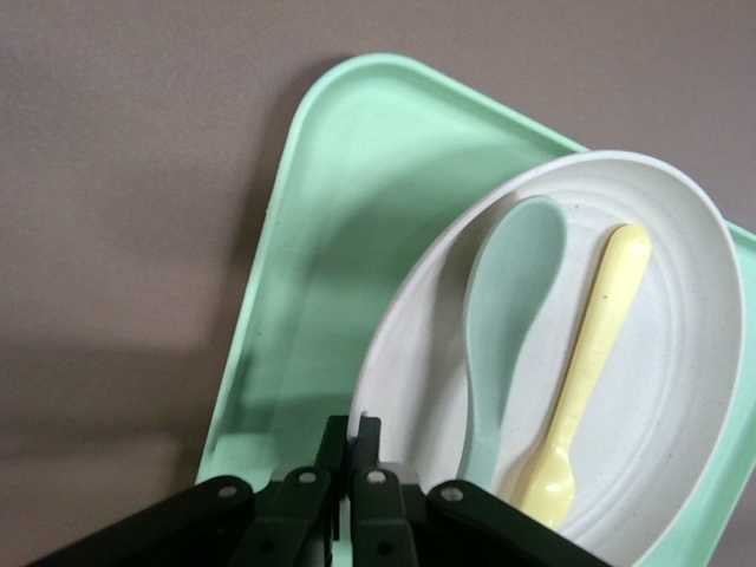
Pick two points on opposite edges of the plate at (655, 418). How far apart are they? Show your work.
Actual size ≈ 14.4 cm
Edges: (503, 492), (639, 154)
Size in pixels = √((639 - 503)² + (492 - 154)²) = 364 px
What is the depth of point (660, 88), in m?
0.209
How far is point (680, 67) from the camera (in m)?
0.210
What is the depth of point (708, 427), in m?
0.207
